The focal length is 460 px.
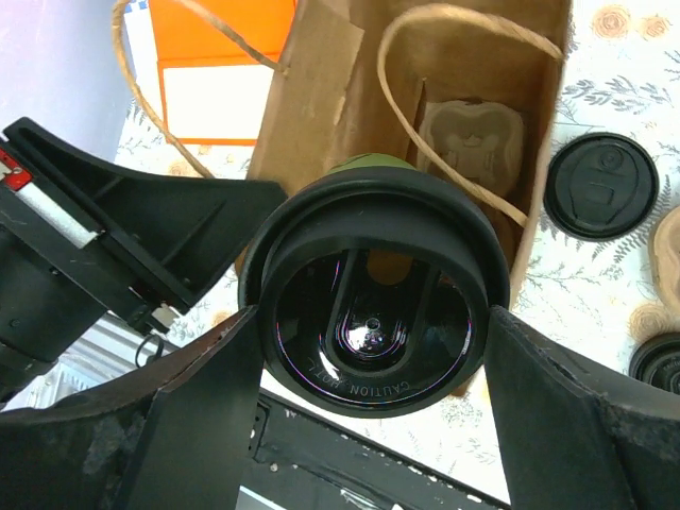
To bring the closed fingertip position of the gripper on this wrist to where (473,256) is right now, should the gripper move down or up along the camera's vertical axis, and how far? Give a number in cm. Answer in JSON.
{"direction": "up", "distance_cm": 2.0}

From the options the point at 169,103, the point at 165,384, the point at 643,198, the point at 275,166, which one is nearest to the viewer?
the point at 165,384

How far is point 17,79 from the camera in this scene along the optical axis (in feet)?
1.980

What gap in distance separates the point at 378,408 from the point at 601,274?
1.291ft

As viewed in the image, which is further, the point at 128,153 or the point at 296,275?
the point at 128,153

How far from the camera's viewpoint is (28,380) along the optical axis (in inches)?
7.88

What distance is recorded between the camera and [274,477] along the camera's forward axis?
0.586 m

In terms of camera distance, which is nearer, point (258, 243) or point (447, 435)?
point (258, 243)

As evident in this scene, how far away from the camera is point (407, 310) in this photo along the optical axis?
0.149m

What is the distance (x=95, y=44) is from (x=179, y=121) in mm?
172

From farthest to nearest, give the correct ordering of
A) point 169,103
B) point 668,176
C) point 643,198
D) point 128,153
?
point 128,153 → point 169,103 → point 668,176 → point 643,198

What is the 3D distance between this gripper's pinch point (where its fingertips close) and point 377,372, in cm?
1.9

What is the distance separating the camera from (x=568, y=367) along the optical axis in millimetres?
88

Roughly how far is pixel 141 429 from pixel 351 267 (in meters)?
0.080

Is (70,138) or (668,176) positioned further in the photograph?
(70,138)

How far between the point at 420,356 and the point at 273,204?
13.4 cm

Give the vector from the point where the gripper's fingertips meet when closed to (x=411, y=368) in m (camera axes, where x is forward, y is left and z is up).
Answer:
(0.005, -0.013, -0.018)

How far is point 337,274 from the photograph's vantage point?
14.6 centimetres

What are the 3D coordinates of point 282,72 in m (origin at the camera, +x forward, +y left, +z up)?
(0.250, 0.031, 0.097)

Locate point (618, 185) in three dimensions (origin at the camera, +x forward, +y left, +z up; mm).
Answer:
(347, -221, 55)

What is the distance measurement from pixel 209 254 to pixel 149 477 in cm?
16.7

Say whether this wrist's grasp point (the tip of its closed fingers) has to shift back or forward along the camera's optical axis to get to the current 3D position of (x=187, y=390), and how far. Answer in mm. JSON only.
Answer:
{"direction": "back", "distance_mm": 58}

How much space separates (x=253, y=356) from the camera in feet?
0.442

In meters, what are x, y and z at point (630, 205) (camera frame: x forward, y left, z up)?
(0.344, -0.229, 0.039)

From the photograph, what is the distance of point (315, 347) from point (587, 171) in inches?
12.03

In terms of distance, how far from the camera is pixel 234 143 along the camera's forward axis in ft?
2.050

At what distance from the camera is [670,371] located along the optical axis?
1.286ft
